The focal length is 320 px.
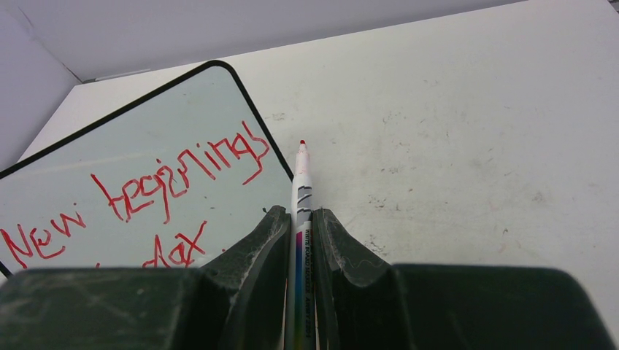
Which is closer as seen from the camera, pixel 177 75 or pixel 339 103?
pixel 339 103

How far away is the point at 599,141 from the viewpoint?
1.162 feet

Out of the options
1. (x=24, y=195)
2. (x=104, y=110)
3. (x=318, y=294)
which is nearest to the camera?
(x=318, y=294)

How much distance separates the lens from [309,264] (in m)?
0.116

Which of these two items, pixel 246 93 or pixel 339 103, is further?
pixel 339 103

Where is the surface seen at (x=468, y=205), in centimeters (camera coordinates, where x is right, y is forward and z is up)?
(18.0, 35.1, -3.5)

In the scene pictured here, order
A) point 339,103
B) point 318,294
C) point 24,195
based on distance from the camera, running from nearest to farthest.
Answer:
point 318,294
point 24,195
point 339,103

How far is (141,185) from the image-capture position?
1.042 ft

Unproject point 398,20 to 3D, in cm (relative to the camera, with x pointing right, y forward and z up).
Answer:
(17.1, 59.1, 28.9)

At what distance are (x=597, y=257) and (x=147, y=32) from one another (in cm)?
82.6

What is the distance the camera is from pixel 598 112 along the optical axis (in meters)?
0.374

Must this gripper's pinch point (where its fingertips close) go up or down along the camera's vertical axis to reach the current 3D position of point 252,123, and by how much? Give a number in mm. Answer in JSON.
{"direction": "up", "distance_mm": 70}

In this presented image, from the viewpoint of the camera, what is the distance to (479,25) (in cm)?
52.8

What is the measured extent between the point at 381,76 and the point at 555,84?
236 mm

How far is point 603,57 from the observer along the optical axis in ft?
1.375

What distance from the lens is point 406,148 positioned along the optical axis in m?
0.421

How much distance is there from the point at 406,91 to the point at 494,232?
0.246 m

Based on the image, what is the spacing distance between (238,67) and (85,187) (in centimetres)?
42.1

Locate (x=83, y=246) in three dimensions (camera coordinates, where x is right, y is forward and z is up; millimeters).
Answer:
(-228, 319, -73)

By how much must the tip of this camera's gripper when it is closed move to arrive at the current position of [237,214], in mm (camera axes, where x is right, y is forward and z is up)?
(-72, 191, -24)

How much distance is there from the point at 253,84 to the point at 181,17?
21.9 centimetres

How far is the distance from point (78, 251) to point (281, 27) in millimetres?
519

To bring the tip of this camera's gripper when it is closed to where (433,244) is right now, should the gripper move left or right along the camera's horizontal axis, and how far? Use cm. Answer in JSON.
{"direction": "right", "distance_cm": 13.8}

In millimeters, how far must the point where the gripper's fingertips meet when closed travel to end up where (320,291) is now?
51

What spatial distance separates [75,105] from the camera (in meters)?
0.753

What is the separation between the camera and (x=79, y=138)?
299 millimetres

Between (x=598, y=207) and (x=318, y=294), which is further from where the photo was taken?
(x=598, y=207)
